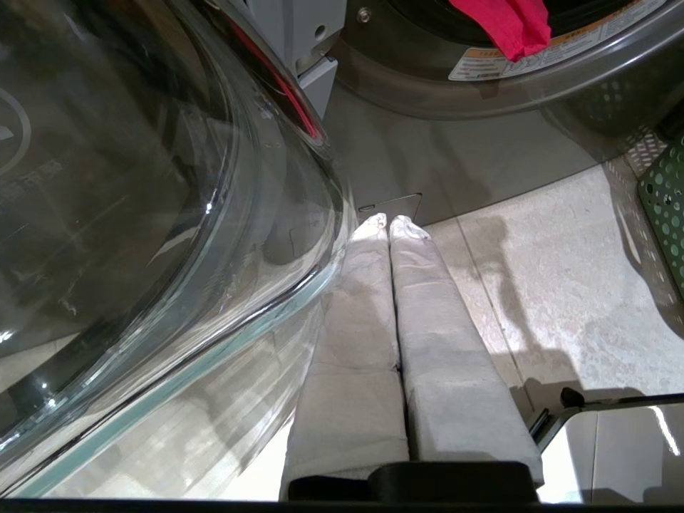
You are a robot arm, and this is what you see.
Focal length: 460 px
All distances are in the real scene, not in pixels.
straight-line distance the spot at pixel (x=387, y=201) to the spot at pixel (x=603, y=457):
39 cm.
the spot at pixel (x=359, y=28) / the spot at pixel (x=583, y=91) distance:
30 cm.
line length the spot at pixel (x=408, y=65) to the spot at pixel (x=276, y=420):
54 cm.
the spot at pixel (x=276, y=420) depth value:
72 cm.
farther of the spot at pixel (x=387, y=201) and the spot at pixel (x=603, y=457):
The spot at pixel (x=387, y=201).
